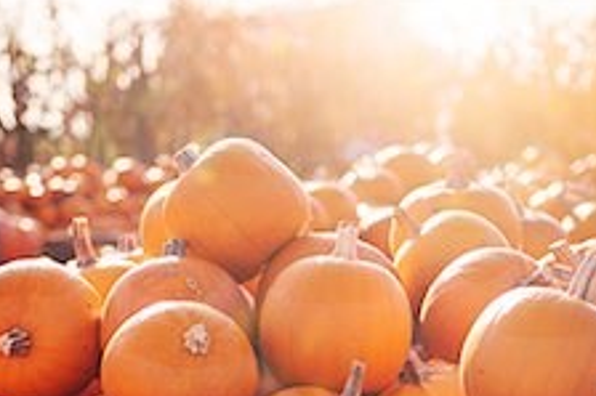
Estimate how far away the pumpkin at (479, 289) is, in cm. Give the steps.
Opposite edges: (523, 252), (423, 354)
True span ≈ 30.0 cm
Span in the image = √((523 - 423)² + (354 - 252)²) = 143 px
Focal length ≈ 1300 px
Depth = focal length × true span / span in the image = 1300 × 30.0 / 143 = 272.7 cm
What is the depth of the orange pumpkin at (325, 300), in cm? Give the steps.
Opposite edges: (340, 230), (340, 388)
True span ≈ 30.6 cm
Span in the image = 388 - 230 = 158 px
Depth = focal length × true span / span in the image = 1300 × 30.6 / 158 = 251.8 cm
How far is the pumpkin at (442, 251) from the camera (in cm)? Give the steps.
Opposite edges: (406, 293), (498, 227)
True span ≈ 26.6 cm
Span in the image = √((498 - 406)² + (293 - 227)²) = 113 px
Depth = focal length × true span / span in the image = 1300 × 26.6 / 113 = 306.0 cm
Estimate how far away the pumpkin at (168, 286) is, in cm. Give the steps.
Opposite edges: (102, 314), (253, 301)
True span ≈ 31.1 cm
Span in the image = √((253 - 102)² + (314 - 301)²) = 152 px
Depth = focal length × true span / span in the image = 1300 × 31.1 / 152 = 266.0 cm
